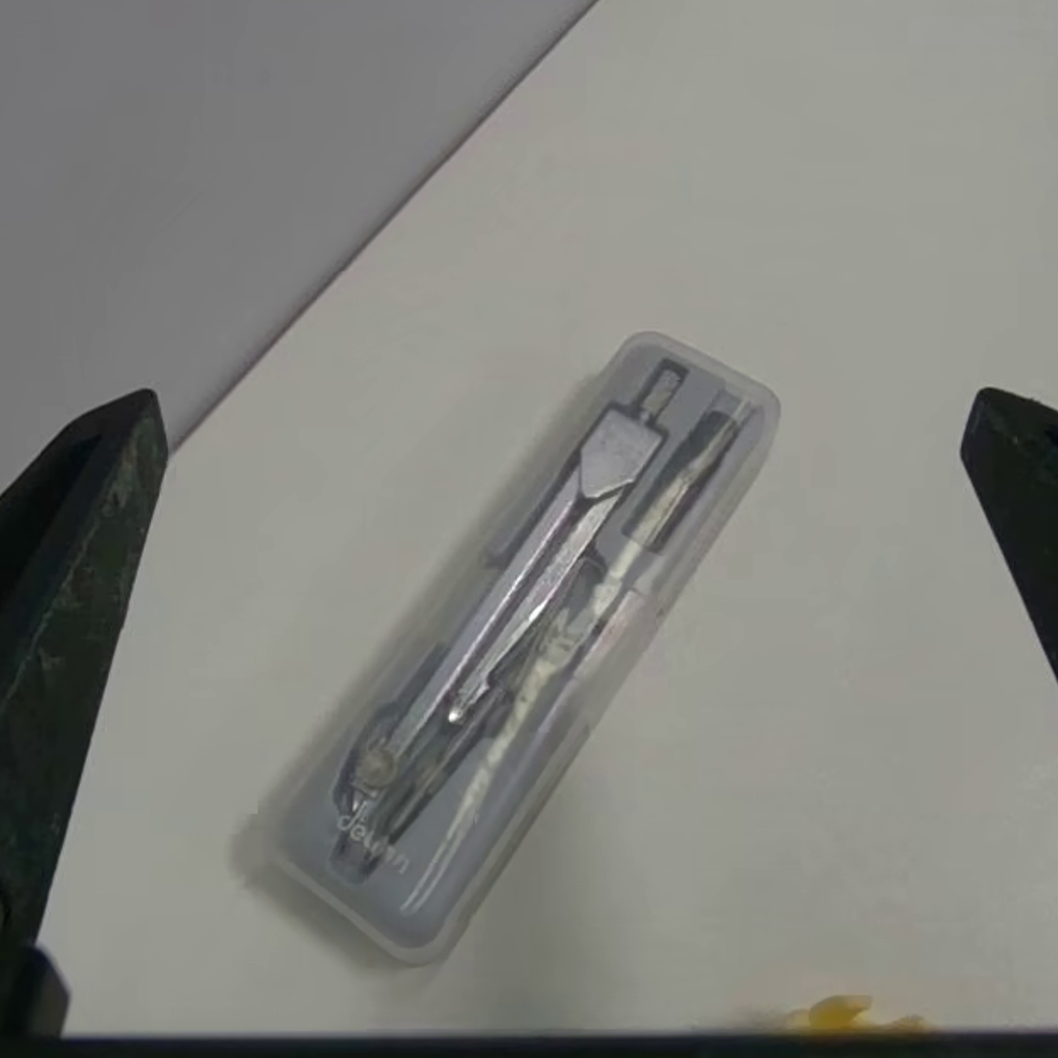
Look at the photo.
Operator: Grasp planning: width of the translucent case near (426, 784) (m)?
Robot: 0.038 metres or so.
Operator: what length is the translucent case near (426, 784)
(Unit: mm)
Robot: close to 134 millimetres
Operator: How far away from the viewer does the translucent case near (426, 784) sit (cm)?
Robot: About 20.7 centimetres from the camera.
